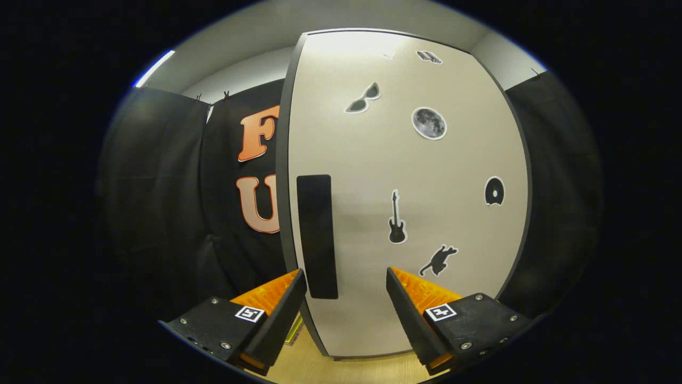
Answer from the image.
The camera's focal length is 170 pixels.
Say the depth of the black vertical bar handle.
(A) 6 inches
(B) 17 inches
(C) 4 inches
(D) 10 inches
(A) 6 inches
check: width of the black vertical bar handle < 3 inches?
(A) No
(B) Yes
(B) Yes
